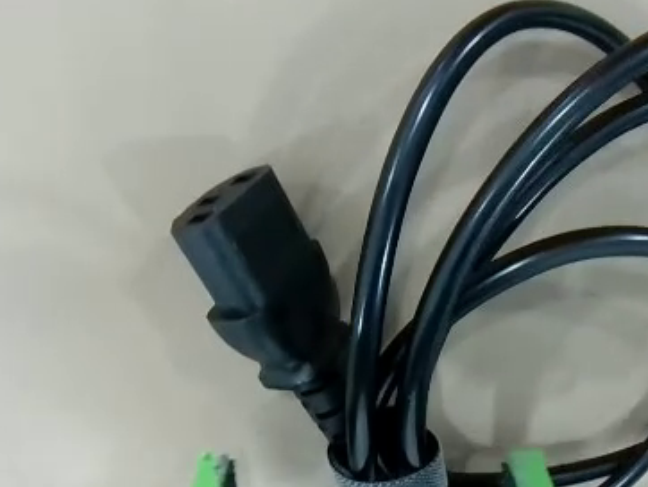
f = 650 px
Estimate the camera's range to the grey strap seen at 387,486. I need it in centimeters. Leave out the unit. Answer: 12
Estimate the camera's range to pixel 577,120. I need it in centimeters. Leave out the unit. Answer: 11
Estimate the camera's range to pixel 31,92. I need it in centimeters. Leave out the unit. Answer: 13
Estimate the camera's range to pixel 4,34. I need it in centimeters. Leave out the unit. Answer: 12
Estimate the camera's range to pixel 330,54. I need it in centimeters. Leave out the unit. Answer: 13
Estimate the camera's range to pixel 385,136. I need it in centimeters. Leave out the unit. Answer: 13
